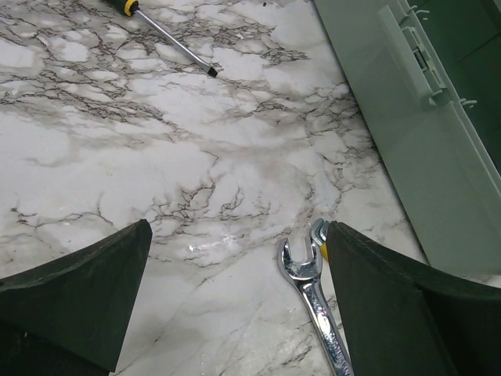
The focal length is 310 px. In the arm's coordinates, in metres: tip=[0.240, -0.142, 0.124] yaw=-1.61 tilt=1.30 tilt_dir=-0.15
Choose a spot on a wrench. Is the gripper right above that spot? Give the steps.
Wrench: pixel (303, 276)
Where the gripper would land: (193, 266)
Gap right in the picture ≈ 0.095 m
Gap up in the picture ≈ -0.004 m
Picture right, in the arm's axes = (cos(yaw), sin(yaw)) = (cos(-1.61), sin(-1.61)) = (-0.039, -0.999)
Picture up, in the arm's axes = (-sin(yaw), cos(yaw)) = (0.999, -0.039)
Move = gap right × picture right + gap up × picture up = 0.095 × (-0.039, -0.999) + (-0.004) × (0.999, -0.039) = (-0.008, -0.095) m
Target = tip + move = (0.240, -0.142) + (-0.008, -0.095) = (0.232, -0.237) m
Distance to move = √((-0.008)² + (-0.095)²) = 0.095 m
Lined up (within 0.02 m)? 0.095 ≥ 0.02, so no
